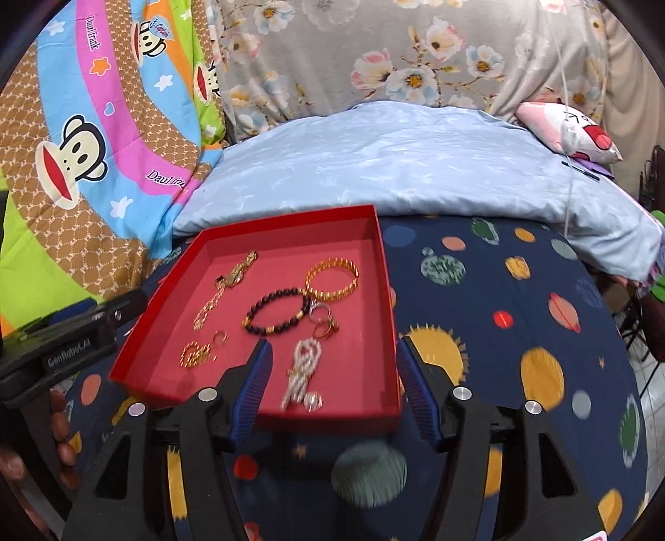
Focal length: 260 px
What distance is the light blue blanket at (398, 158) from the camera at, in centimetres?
~46.8 cm
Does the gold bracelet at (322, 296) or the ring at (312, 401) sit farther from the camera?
the gold bracelet
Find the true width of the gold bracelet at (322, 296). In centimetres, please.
~5.7 cm
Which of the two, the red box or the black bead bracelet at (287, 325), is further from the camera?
the black bead bracelet
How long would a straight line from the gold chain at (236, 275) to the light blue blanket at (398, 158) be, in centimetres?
~38.3 cm
